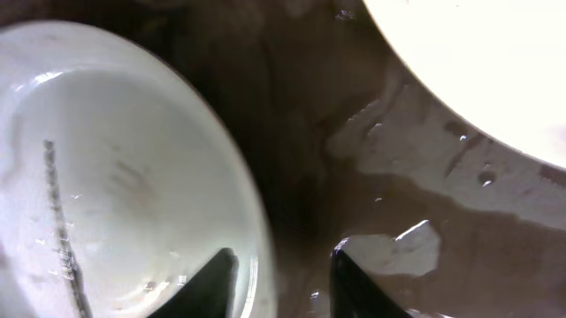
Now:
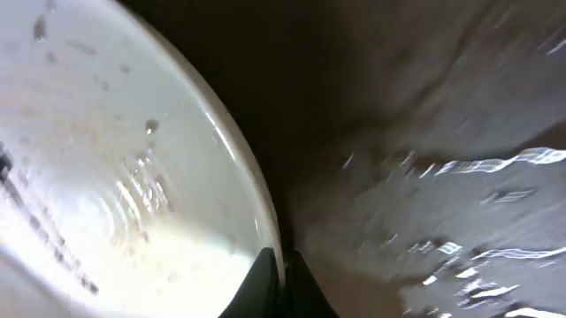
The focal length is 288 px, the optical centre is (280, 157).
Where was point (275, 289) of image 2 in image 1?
on the gripper
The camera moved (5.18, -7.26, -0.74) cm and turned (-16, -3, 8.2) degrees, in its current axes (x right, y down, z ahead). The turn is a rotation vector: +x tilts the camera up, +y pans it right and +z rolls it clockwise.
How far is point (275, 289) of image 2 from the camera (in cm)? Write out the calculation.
Same point in image 1: it moves with the camera, so can't triangulate
Depth by eye ≈ 7.3 cm
